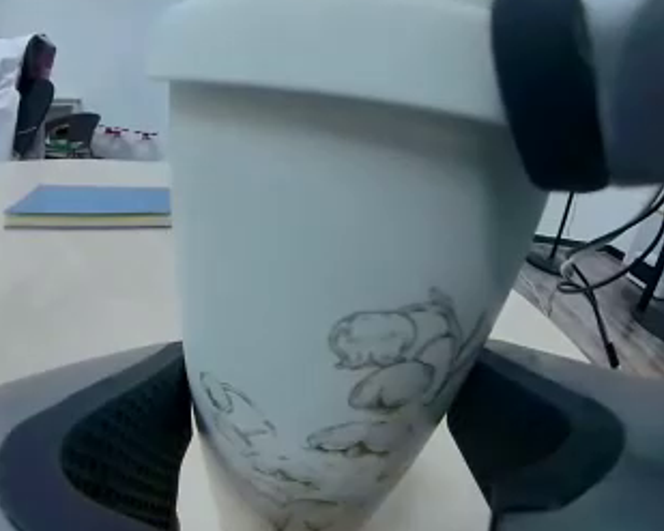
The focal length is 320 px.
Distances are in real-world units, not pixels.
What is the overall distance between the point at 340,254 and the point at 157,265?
1.049ft

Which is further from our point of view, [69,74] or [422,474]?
[69,74]

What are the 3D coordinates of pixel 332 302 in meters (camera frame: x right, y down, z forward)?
(0.000, 0.005, 0.041)

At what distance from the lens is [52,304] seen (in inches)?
8.59

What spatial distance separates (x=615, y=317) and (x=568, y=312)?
489 millimetres

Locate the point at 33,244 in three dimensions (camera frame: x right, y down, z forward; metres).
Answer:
(-0.317, -0.006, 0.275)

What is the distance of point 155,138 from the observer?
2.59 meters

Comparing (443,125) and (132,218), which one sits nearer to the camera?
(443,125)

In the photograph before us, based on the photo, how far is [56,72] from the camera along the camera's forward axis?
2397 millimetres

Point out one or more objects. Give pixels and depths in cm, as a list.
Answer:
- travel cup [321, 353]: 4.5 cm

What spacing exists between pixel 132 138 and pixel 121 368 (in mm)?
3210

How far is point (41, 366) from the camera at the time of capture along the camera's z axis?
0.558ft

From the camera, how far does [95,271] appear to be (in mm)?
268

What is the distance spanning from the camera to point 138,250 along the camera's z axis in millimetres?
321

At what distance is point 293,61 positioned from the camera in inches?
1.12

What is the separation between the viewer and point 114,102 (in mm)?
2556

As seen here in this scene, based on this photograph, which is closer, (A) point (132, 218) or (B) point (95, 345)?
(B) point (95, 345)

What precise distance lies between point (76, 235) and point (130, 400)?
366mm
